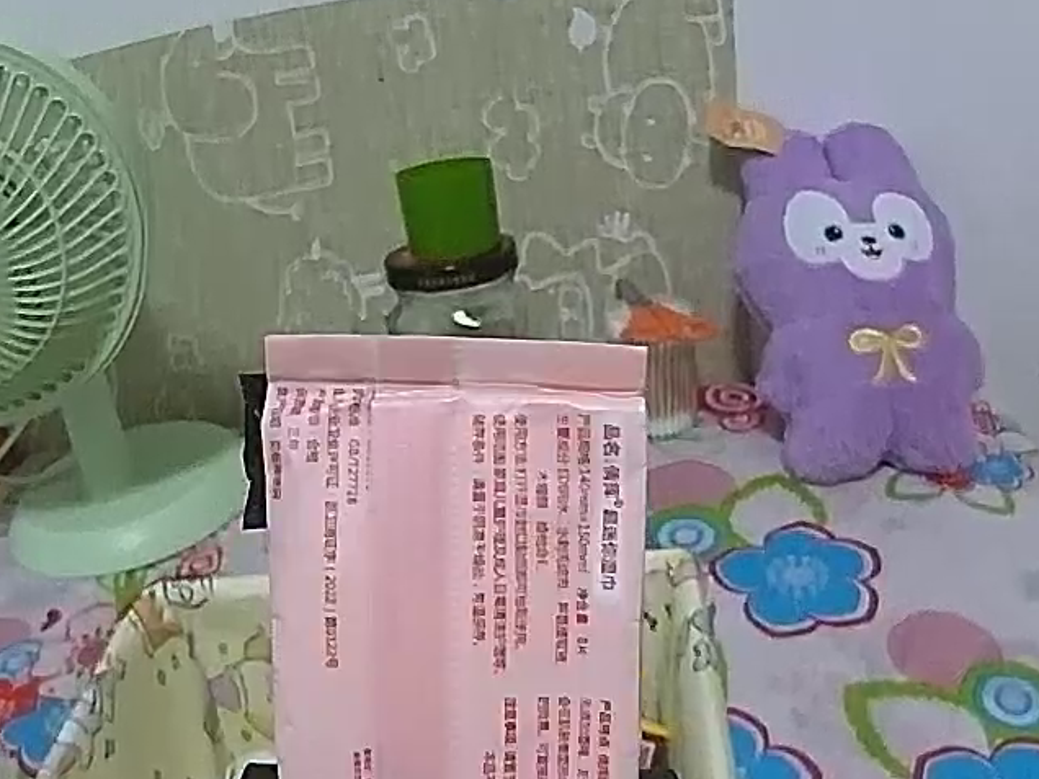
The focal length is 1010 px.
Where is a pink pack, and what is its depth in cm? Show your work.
Pixel: (451, 489)
Opposite edges: (277, 715), (638, 724)
Size in pixels = sqrt((638 - 277)^2 + (724 - 715)^2) = 361 px
True size: about 3.7 cm
Distance from the camera = focal length * true size / size in pixels = 1010 * 3.7 / 361 = 10.4 cm
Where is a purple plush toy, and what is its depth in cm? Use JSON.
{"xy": [869, 371], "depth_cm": 51.5}
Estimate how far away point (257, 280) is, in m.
0.668
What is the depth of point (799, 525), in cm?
51.1
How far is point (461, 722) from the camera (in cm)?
10.1
